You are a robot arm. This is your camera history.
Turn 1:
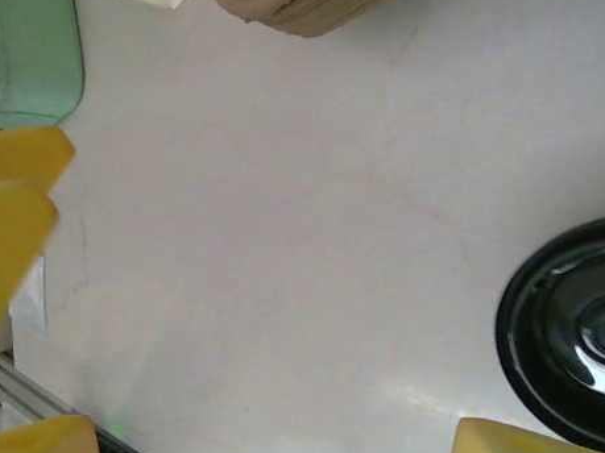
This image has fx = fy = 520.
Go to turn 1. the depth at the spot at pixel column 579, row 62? I'd say 23.5 centimeters.
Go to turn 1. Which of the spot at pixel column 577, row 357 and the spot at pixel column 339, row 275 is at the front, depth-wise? Going with the spot at pixel column 577, row 357.
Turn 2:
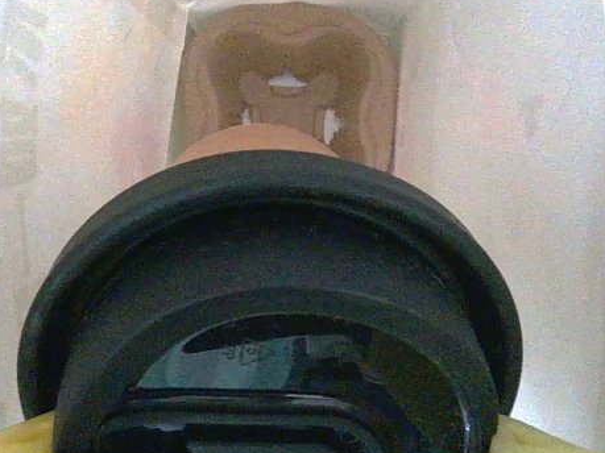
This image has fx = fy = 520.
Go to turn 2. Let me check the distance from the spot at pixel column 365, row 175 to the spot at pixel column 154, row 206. It comes to 3.0 centimeters.
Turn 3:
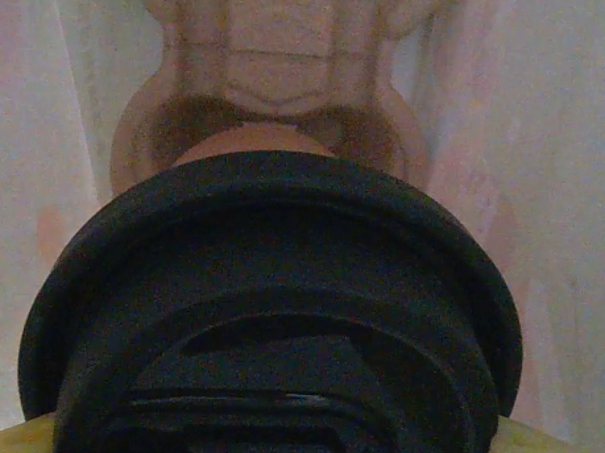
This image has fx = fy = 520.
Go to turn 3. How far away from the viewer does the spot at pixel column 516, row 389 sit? Somewhere near 9.5 centimeters.
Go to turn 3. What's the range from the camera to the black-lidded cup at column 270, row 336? Around 6.8 centimeters.
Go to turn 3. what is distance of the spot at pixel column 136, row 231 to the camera I'd say 7.3 centimeters.
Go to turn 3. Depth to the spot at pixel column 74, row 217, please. The spot at pixel column 74, row 217 sits about 22.2 centimeters away.
